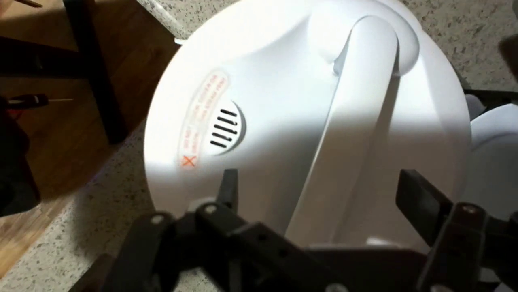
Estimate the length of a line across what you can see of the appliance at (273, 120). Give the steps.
Real size ≈ 23.9 cm
Endpoints: (148, 116), (469, 127)
Size in the image = √((469 - 148)² + (127 - 116)²) = 321 px
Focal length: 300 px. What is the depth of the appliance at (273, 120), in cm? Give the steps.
Depth = focal length × real size / size in the image = 300 × 23.9 / 321 = 22.3 cm
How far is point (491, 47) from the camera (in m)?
0.491
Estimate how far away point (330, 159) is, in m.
0.186
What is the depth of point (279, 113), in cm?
21.3
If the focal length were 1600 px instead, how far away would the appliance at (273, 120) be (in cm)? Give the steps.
Depth = focal length × real size / size in the image = 1600 × 23.9 / 321 = 119.1 cm
